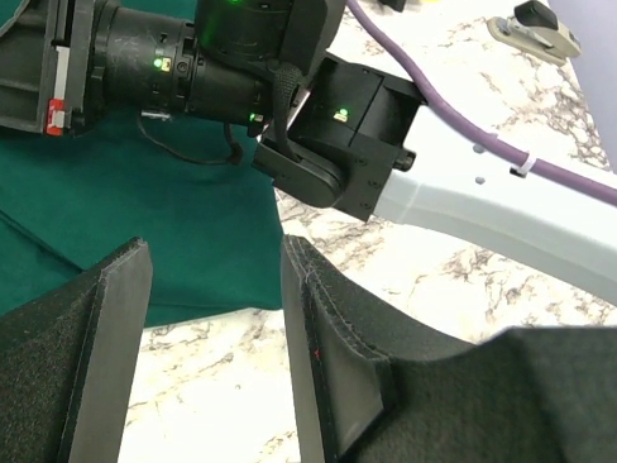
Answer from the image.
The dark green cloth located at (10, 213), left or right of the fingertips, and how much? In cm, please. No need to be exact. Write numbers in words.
Thirteen centimetres left.

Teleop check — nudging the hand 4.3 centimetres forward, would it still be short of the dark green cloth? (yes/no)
Yes.

